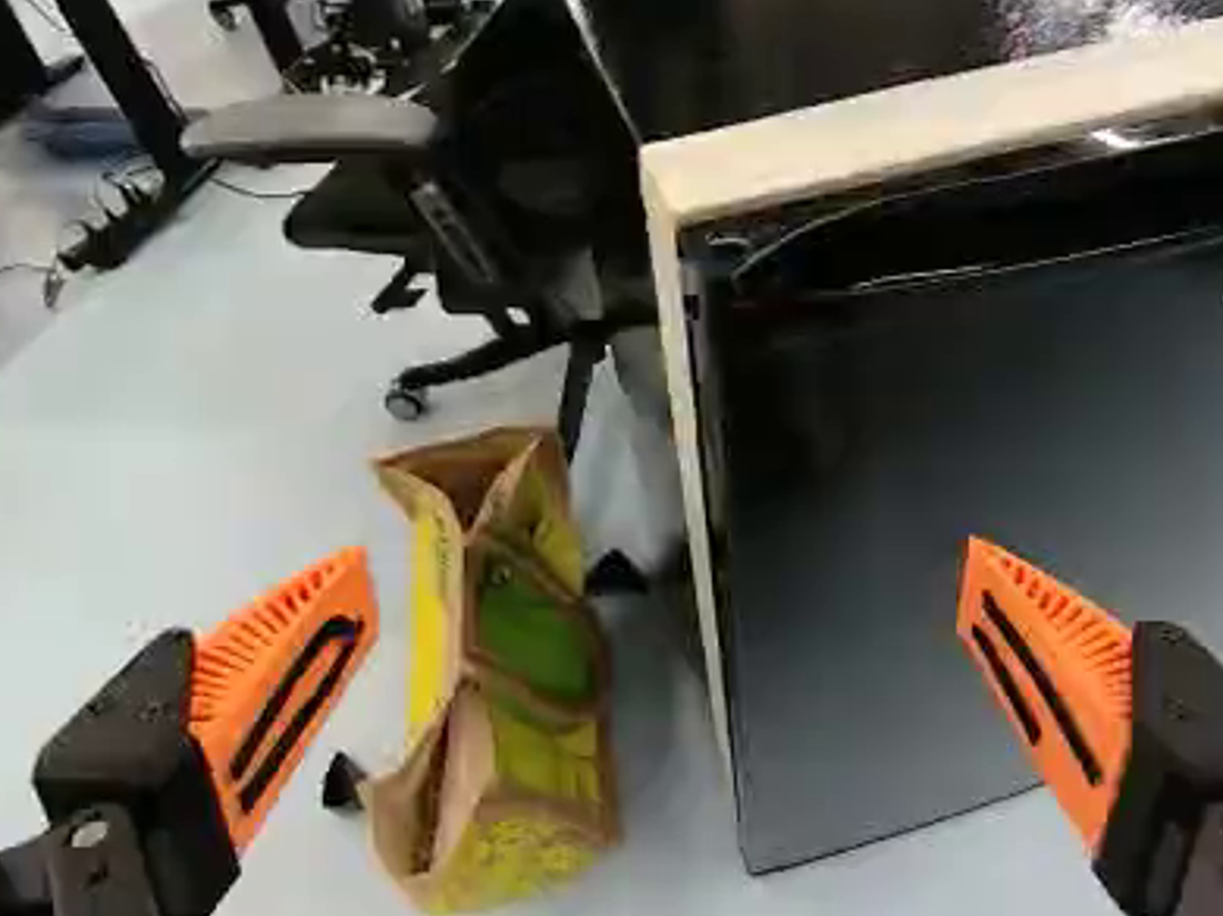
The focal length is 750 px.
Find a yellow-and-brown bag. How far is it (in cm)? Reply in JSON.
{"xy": [522, 688], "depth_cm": 75.2}
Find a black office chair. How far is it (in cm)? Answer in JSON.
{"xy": [522, 167], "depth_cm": 73.6}
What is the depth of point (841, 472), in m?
0.30
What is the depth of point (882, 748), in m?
0.57
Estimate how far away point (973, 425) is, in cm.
29.8
